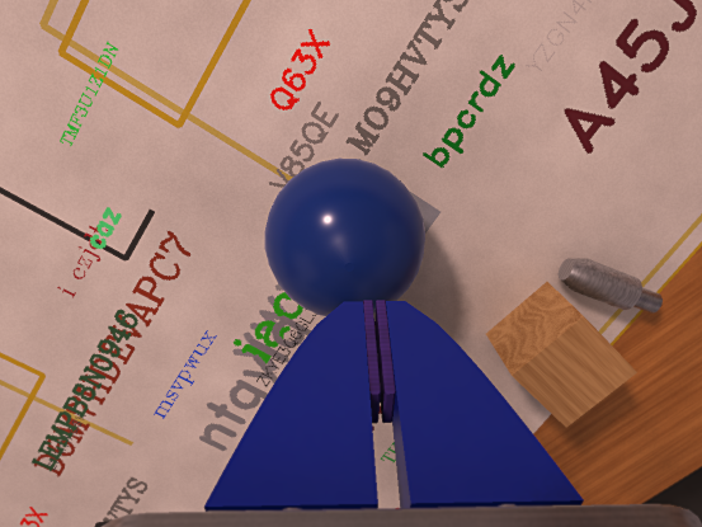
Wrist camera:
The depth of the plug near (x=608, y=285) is 22.5 cm.
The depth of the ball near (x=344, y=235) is 16.9 cm.
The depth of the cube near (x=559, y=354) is 21.2 cm.
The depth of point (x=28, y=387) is 24.2 cm.
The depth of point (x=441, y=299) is 23.9 cm.
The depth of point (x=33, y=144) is 20.7 cm.
